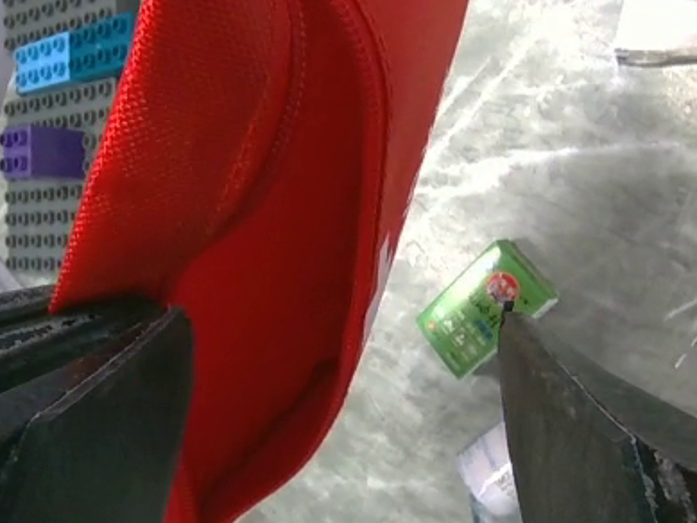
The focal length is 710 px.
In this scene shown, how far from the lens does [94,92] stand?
456 millimetres

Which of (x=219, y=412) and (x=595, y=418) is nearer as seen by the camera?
(x=595, y=418)

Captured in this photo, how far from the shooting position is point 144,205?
120 mm

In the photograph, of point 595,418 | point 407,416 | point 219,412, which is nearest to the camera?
point 595,418

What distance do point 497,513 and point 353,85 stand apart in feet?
0.76

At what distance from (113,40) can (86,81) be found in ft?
0.14

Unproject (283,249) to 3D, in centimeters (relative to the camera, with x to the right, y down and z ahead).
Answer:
(-1.3, -0.2, 14.6)

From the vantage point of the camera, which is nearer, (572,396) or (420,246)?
(572,396)

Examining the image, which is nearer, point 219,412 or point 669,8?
point 219,412

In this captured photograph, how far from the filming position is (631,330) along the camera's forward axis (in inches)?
11.47

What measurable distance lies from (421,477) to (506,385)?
0.23 m

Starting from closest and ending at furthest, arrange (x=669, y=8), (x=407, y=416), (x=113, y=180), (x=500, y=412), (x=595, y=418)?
(x=595, y=418), (x=113, y=180), (x=669, y=8), (x=500, y=412), (x=407, y=416)

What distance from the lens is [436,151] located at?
0.34 m

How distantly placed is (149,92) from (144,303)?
0.06m

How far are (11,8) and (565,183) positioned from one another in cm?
42.6

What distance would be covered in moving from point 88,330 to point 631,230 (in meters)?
0.23

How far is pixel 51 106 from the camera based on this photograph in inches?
19.08

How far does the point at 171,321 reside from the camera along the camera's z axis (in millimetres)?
136

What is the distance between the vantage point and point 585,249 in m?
0.30

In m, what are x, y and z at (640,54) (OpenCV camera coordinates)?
(0.120, -0.085, 0.282)

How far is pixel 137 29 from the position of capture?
10.1cm

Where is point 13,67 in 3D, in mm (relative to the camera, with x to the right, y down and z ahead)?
(-280, -163, 588)

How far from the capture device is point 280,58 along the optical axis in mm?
112
